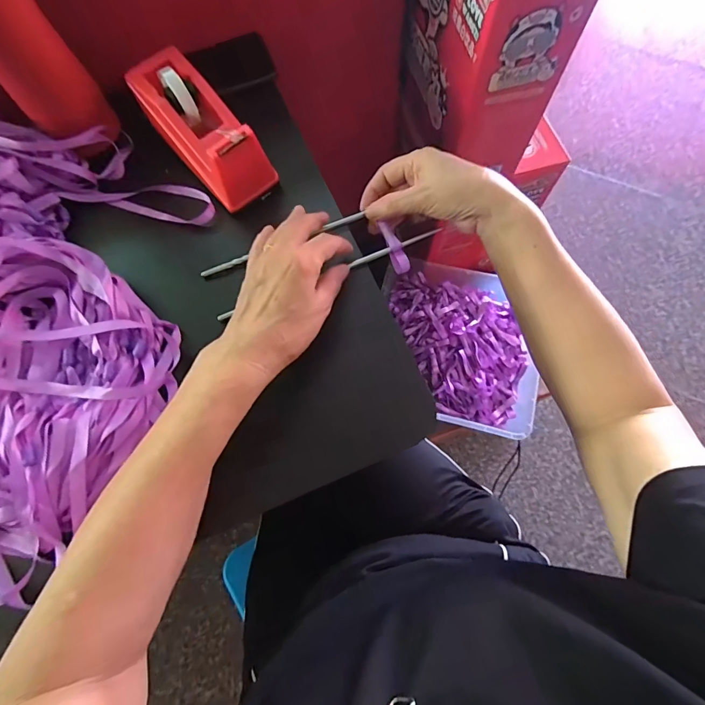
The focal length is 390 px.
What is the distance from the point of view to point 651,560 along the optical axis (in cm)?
24.9

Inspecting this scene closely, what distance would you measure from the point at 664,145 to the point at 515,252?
1.606 meters

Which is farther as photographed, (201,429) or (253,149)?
(253,149)

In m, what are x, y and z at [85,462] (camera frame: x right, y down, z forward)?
(-0.201, 0.083, 0.295)

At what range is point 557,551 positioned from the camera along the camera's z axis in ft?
3.216

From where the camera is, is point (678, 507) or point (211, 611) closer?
point (678, 507)

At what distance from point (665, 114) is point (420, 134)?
148.0 cm

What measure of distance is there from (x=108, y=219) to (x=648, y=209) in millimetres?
1577

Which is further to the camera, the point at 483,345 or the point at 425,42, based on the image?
the point at 483,345

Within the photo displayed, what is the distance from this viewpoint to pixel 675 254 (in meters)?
1.259

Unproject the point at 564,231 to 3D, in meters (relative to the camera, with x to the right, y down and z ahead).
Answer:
(0.702, -0.399, 1.295)

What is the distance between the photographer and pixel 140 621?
242 millimetres

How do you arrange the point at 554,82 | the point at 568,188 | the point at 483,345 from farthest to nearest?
the point at 568,188 > the point at 483,345 > the point at 554,82

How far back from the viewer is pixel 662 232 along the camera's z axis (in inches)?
50.70

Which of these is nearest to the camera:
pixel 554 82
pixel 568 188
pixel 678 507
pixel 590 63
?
pixel 678 507

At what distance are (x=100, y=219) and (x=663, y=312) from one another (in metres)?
1.447

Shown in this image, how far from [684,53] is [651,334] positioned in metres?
1.349

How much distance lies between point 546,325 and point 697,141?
67.00 inches

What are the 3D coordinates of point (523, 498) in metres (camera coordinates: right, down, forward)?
(0.450, 0.383, 1.030)

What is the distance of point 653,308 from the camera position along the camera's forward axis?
1209 mm

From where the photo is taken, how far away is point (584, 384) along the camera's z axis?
0.342 meters

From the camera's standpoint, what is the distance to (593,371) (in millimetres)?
336

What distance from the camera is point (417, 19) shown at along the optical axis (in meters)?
0.518
